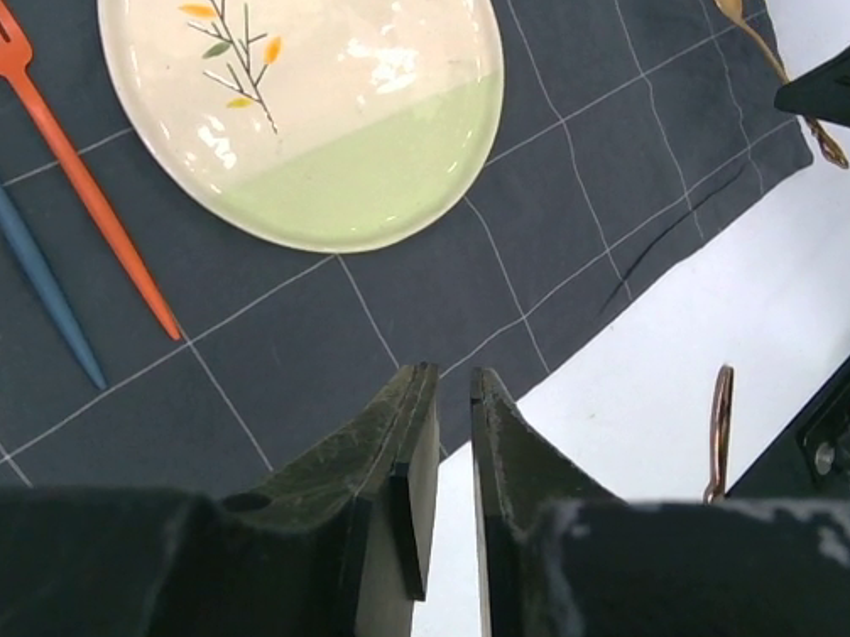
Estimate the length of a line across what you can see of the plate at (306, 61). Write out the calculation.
Actual span ≈ 21.0 cm
Edge pixels: (108, 72), (504, 72)
Span in pixels = 504 - 108 = 396 px
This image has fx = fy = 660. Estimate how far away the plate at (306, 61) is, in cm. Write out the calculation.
Depth = focal length * actual span / span in pixels = 660 * 21.0 / 396 = 35.0 cm
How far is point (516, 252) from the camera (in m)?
0.415
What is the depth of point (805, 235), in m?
0.585
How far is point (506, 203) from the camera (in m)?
0.410
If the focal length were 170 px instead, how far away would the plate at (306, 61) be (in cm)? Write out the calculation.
Depth = focal length * actual span / span in pixels = 170 * 21.0 / 396 = 9.0 cm
